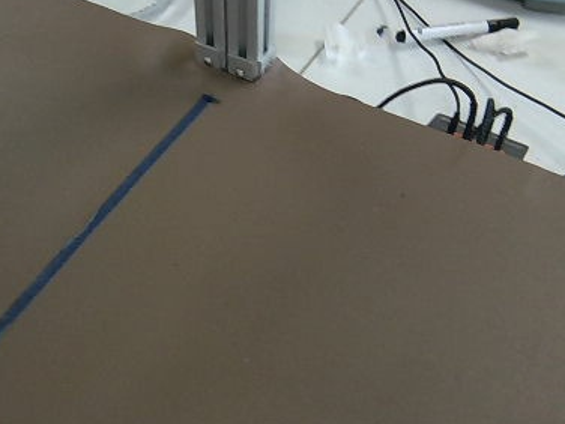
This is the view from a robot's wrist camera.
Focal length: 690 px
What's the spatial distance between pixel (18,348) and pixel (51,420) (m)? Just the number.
0.056
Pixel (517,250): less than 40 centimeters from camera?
nope
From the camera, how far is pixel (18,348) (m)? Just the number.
0.440
